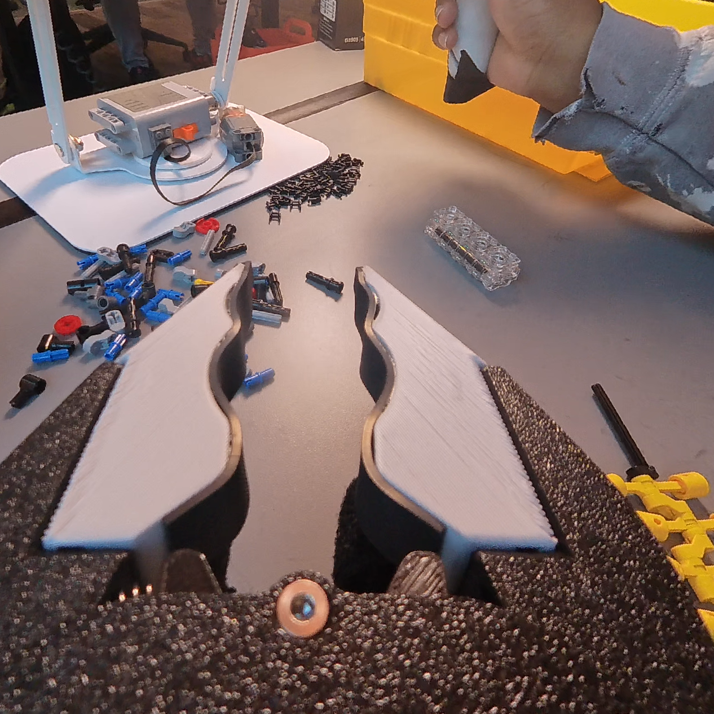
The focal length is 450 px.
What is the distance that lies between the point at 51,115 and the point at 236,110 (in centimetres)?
14.2

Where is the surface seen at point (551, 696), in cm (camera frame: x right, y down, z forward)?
(1.9, 3.4, 5.1)

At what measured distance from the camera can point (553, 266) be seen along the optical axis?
12.16 inches

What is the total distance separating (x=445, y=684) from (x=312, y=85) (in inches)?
22.13

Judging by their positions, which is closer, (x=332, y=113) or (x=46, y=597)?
(x=46, y=597)

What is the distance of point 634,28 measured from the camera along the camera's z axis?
0.901 feet

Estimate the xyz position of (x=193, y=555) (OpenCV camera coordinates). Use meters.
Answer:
(-0.022, 0.026, 0.060)

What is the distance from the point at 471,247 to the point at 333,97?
0.986 ft

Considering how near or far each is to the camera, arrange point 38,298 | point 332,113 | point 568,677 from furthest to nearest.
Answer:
point 332,113 > point 38,298 > point 568,677

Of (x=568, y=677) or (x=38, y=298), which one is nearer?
(x=568, y=677)

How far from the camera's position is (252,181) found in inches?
13.03

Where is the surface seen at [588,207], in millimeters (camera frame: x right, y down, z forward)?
(177, -118, 367)

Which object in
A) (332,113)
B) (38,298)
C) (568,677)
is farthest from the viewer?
(332,113)

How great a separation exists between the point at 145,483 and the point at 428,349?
6.2 centimetres

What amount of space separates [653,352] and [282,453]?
0.210 meters

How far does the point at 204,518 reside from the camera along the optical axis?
0.223 feet

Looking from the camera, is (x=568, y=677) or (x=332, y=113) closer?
(x=568, y=677)

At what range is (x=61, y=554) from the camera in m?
0.060

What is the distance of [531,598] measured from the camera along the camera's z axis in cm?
6.2

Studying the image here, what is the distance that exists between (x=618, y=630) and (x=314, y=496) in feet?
0.450

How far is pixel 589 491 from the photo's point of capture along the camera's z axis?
76mm

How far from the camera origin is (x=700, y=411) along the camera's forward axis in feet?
0.795

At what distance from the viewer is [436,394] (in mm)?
91
